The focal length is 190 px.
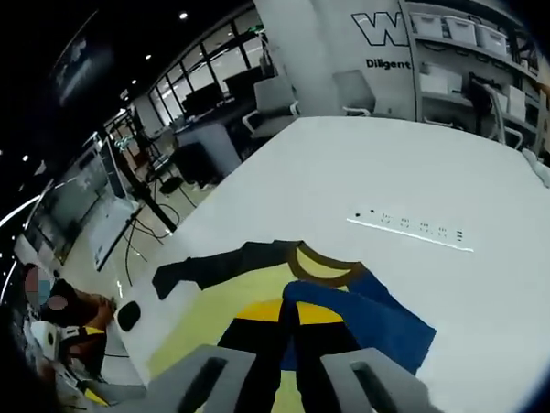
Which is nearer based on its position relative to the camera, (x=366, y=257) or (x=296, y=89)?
(x=366, y=257)

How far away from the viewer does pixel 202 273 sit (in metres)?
0.387

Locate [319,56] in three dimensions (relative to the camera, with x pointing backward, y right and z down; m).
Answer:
(-1.645, 0.473, -1.696)

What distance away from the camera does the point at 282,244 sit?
38.2 cm

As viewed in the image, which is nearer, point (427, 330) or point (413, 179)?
point (427, 330)

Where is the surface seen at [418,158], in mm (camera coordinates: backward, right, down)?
(-439, 417, -144)

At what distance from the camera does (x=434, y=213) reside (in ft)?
0.993

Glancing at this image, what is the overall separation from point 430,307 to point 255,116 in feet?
7.254

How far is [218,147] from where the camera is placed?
2.123 metres

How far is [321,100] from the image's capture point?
2025 millimetres

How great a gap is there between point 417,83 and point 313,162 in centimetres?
151.9

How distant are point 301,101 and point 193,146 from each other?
1485 mm

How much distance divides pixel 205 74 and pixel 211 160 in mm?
2710

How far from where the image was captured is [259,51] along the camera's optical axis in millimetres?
2529

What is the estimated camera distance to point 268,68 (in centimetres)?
193.1

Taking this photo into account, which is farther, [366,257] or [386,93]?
[386,93]

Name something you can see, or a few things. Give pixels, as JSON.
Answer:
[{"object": "white pillar", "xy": [370, 48]}]

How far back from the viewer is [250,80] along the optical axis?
273.4cm
